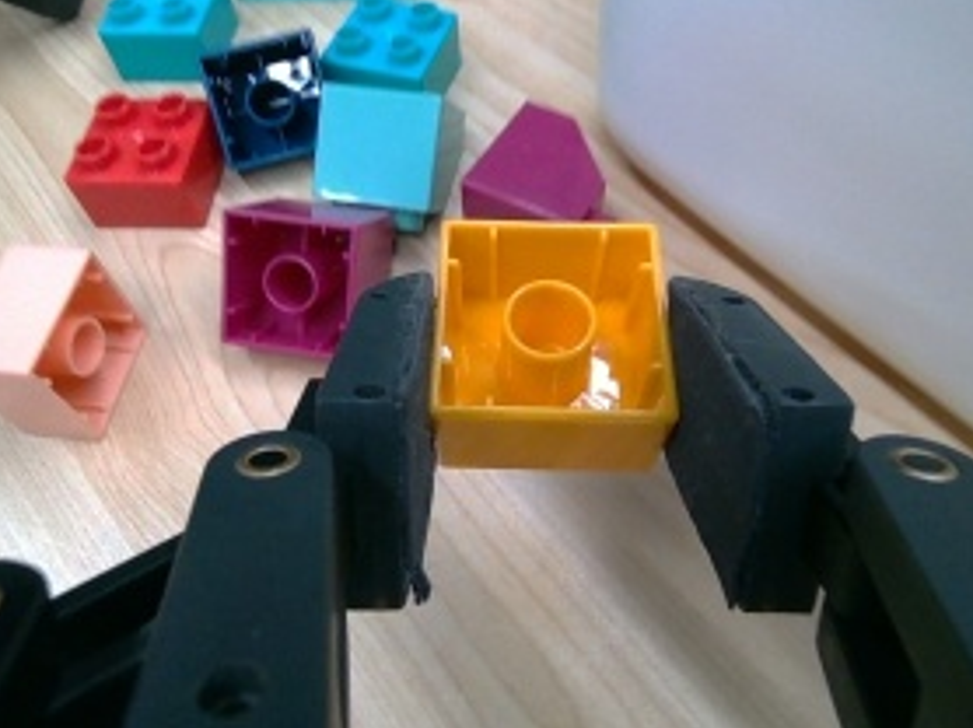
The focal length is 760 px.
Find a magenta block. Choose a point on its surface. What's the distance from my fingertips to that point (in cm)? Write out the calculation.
Where the fingertips would meet: at (548, 359), depth: about 11.2 cm
Magenta block: at (533, 180), depth: about 17.0 cm
Forward = object depth - fingertip depth = 17.0 - 11.2 = 5.8 cm
Right of the fingertips: about 0.1 cm
Down from the fingertips: about -3.6 cm
Total distance = sqrt(forward^2 + right^2 + down^2) = sqrt(5.8^2 + 0.1^2 + (-3.6)^2) = 6.8 cm
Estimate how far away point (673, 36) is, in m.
0.16
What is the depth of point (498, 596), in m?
0.15
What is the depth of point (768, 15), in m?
0.14
